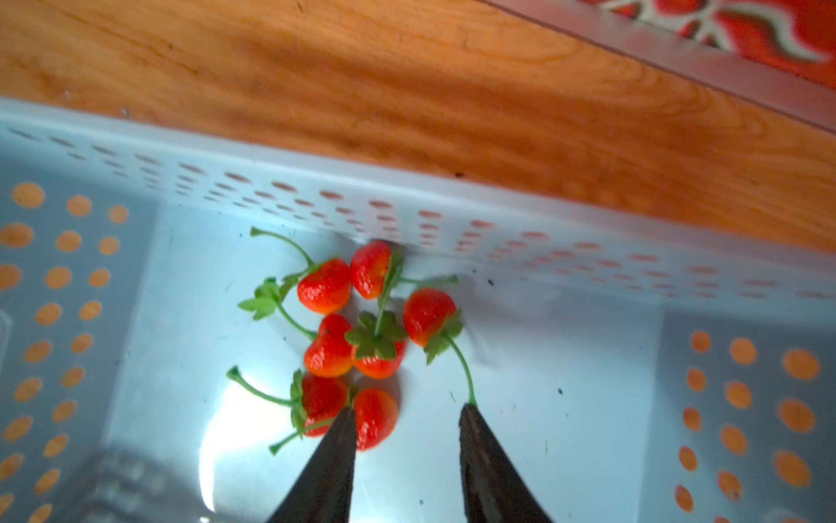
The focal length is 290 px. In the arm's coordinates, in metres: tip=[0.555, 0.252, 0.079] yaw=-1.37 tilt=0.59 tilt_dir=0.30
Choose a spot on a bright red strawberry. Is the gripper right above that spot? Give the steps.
Bright red strawberry: at (375, 407)
Going straight down, the gripper lands at: (419, 378)
Offset right in the picture: about -0.020 m
Offset up in the picture: about -0.009 m
Picture right, in the arm's axes = (cos(yaw), sin(yaw)) = (cos(-1.37), sin(-1.37)) = (0.199, -0.980)
Picture up, in the arm's axes = (-sin(yaw), cos(yaw)) = (0.980, 0.199)
Move = offset right * picture right + offset up * picture up = -0.020 * (0.199, -0.980) + (-0.009) * (0.980, 0.199) = (-0.013, 0.018) m
New position = tip + move = (0.555, 0.252) + (-0.013, 0.018) = (0.542, 0.270) m
Length of the move = sqrt((-0.013)^2 + 0.018^2) = 0.022 m
Lined up (within 0.02 m)? 0.022 >= 0.02, so no
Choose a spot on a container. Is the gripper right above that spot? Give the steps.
Container: at (648, 338)
Going straight down, the gripper lands at: (419, 378)
Offset right in the picture: about 0.110 m
Offset up in the picture: about 0.020 m
Picture right, in the arm's axes = (cos(yaw), sin(yaw)) = (cos(-1.37), sin(-1.37)) = (0.199, -0.980)
Picture up, in the arm's axes = (-sin(yaw), cos(yaw)) = (0.980, 0.199)
Move = offset right * picture right + offset up * picture up = 0.110 * (0.199, -0.980) + 0.020 * (0.980, 0.199) = (0.041, -0.104) m
New position = tip + move = (0.555, 0.252) + (0.041, -0.104) = (0.596, 0.148) m
Length of the move = sqrt(0.041^2 + (-0.104)^2) = 0.112 m
Lined up (within 0.02 m)? 0.112 >= 0.02, so no
